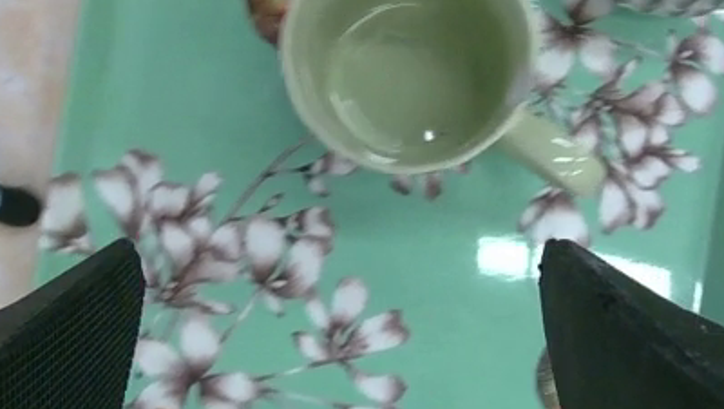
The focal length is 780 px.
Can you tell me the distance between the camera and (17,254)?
37.3cm

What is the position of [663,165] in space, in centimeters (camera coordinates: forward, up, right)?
(35.0, 1.8, 13.4)

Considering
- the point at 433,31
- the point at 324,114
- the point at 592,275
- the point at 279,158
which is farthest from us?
the point at 279,158

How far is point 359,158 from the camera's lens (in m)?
0.269

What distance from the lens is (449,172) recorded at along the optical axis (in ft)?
1.165

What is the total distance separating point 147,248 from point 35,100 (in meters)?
0.092

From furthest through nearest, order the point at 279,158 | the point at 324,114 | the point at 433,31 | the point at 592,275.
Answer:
the point at 279,158 → the point at 433,31 → the point at 324,114 → the point at 592,275

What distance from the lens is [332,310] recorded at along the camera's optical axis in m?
0.360

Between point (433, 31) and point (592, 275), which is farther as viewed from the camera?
point (433, 31)

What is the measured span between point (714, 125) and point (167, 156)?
24.8 centimetres

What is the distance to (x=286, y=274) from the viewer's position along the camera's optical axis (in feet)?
1.185

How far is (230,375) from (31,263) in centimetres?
11.1

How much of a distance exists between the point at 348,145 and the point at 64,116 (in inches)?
6.06

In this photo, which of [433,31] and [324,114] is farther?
[433,31]

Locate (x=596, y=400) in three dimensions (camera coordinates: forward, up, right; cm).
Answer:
(12.0, -2.9, 3.5)

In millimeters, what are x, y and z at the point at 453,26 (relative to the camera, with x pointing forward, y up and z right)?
(320, 74, 37)

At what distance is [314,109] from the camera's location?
278 mm

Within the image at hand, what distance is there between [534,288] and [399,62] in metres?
0.118

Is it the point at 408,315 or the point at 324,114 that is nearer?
the point at 324,114

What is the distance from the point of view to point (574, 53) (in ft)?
1.148

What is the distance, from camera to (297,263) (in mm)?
361

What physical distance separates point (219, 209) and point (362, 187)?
0.067 m

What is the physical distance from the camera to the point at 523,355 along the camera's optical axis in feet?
1.168
